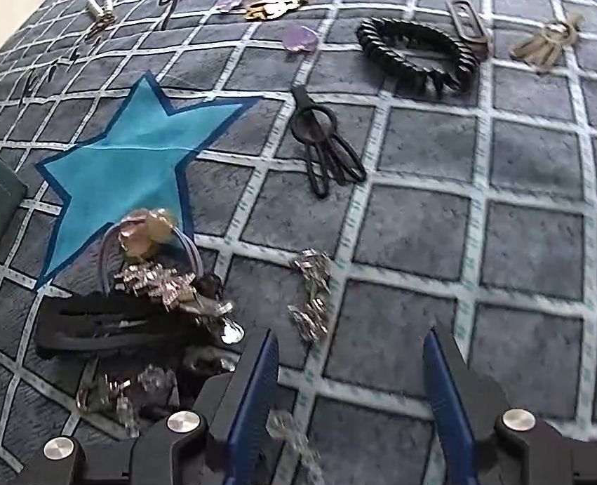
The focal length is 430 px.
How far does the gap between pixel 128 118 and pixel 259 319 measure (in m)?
0.142

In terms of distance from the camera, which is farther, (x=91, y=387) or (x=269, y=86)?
(x=269, y=86)

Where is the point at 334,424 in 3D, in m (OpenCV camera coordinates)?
(0.010, 0.054, 0.120)

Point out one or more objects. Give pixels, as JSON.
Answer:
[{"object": "black coil tie", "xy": [420, 55]}, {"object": "clear crystal bead chain", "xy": [297, 483]}]

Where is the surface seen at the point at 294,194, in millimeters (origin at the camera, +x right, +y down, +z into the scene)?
(-2, -18, 162)

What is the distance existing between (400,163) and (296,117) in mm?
51

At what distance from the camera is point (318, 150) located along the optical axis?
0.166m

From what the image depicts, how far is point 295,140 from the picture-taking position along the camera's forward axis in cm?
17.5

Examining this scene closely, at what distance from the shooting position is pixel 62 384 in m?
0.148

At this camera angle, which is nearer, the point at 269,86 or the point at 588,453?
the point at 588,453

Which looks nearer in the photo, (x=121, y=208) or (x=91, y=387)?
(x=91, y=387)

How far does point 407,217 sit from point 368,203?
0.015 m

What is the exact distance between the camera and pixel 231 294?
149 millimetres

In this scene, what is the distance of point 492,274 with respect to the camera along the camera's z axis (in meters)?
0.129

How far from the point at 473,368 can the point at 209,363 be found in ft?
0.266

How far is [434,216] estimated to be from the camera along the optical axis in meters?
0.144

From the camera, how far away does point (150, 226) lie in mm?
163

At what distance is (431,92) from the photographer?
0.172 m
